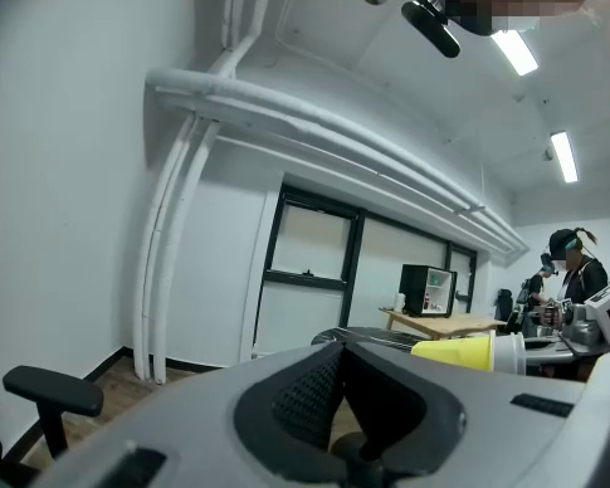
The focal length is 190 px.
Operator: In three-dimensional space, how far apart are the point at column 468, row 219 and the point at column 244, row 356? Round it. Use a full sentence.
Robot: distance from the point at column 468, row 219 to the point at column 244, row 356 is roughly 10 ft
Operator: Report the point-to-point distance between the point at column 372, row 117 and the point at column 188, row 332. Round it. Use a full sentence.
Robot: The direct distance between the point at column 372, row 117 and the point at column 188, row 332 works out to 9 ft.
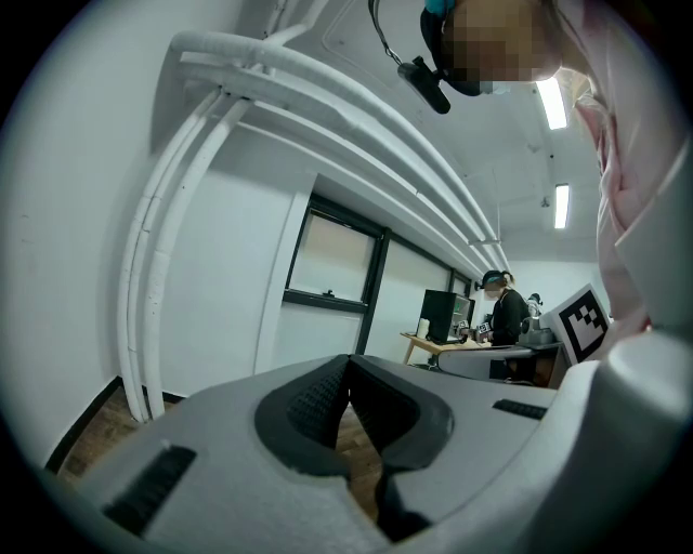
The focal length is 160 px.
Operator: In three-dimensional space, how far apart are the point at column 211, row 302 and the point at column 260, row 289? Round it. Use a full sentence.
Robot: distance from the point at column 211, row 302 to the point at column 260, row 289 is roughly 1 ft
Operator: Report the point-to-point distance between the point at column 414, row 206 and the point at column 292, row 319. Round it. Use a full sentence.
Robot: The direct distance between the point at column 414, row 206 and the point at column 292, row 319 works out to 5 ft.
